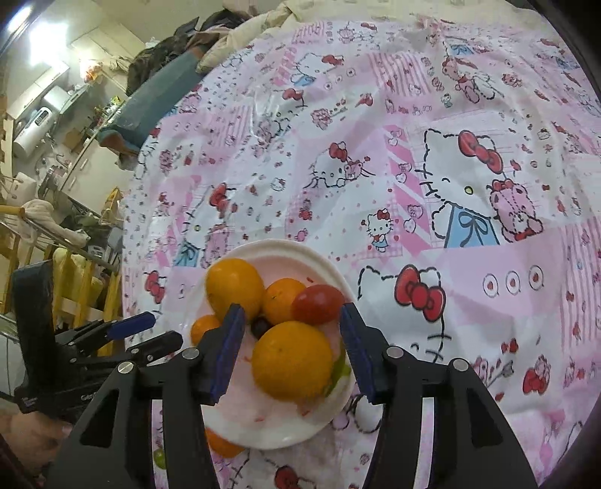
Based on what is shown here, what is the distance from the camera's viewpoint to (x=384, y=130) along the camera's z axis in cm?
22.7

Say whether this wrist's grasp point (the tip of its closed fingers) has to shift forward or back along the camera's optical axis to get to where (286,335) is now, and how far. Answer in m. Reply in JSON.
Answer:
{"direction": "forward", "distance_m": 0.026}

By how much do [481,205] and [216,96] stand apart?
0.511m

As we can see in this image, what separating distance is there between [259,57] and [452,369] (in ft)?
2.109

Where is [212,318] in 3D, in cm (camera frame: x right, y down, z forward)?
(-7.6, 6.5, 20.8)

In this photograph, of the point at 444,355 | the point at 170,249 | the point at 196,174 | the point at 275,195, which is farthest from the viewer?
the point at 196,174

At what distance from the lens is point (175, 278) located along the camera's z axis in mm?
282

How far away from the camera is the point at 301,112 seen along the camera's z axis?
0.292 metres

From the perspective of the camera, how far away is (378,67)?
0.237m

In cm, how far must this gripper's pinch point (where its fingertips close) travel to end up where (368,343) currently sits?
5.4

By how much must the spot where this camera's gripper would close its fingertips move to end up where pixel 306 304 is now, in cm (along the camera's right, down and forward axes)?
(1.0, 0.2, 3.6)

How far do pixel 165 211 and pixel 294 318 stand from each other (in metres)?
0.301

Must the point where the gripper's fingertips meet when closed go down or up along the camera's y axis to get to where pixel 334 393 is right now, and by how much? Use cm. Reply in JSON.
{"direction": "down", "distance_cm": 6.8}

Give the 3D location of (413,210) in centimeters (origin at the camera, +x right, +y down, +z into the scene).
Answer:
(10.5, -3.5, 17.9)

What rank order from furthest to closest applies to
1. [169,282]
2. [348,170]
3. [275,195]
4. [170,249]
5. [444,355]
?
[170,249] → [169,282] → [275,195] → [348,170] → [444,355]

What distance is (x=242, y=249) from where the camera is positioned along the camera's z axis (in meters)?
0.237

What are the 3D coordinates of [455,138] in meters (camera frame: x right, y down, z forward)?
(0.167, -0.114, 0.172)

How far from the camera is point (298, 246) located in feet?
0.686

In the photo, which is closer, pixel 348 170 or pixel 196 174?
pixel 348 170

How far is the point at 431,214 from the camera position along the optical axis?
0.168 meters

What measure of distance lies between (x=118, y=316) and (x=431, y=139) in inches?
65.58

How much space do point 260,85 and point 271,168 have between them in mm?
249

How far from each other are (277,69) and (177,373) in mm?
475

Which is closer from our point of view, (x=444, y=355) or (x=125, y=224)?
(x=444, y=355)

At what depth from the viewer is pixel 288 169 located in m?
0.257

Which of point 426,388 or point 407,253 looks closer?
point 426,388

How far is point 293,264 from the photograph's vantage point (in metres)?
0.214
